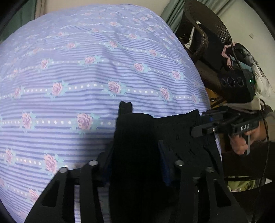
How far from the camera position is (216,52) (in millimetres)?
455

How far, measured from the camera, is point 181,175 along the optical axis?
0.198ft

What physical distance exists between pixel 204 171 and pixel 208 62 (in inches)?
27.62

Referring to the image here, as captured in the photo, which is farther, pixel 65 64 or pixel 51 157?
pixel 65 64

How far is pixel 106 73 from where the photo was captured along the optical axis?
0.459 ft

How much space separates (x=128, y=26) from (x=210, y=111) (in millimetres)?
289

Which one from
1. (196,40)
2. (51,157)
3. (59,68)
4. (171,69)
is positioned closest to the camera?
(51,157)

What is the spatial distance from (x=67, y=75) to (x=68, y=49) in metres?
0.066

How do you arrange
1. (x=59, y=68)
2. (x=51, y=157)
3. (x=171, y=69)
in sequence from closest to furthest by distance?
(x=51, y=157)
(x=59, y=68)
(x=171, y=69)

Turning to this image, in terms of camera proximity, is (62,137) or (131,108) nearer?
(62,137)

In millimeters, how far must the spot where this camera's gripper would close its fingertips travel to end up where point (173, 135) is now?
52

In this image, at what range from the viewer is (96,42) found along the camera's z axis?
154 mm

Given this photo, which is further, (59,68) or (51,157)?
(59,68)

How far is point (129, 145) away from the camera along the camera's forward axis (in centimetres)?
9.5

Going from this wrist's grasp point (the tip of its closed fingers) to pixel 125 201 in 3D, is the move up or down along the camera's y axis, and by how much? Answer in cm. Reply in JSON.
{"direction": "down", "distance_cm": 3.8}

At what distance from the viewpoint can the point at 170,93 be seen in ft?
0.566

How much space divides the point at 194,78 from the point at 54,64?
1.023 ft

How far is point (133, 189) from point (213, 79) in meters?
0.673

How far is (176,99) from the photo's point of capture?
0.577 feet

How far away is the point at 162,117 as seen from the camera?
152mm

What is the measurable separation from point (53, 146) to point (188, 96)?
236 millimetres

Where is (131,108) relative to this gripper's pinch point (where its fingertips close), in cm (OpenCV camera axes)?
(-0.6, -4.5, 0.6)

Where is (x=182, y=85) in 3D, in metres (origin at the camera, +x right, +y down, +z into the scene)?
(0.093, -0.061, 0.192)

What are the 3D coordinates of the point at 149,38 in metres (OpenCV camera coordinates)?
(0.035, -0.196, 0.214)

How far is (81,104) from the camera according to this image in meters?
0.115

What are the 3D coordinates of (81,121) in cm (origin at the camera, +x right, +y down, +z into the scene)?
(-6.2, 0.6, 10.9)

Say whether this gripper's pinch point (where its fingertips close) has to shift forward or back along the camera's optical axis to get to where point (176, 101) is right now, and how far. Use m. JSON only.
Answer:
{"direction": "forward", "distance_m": 0.044}
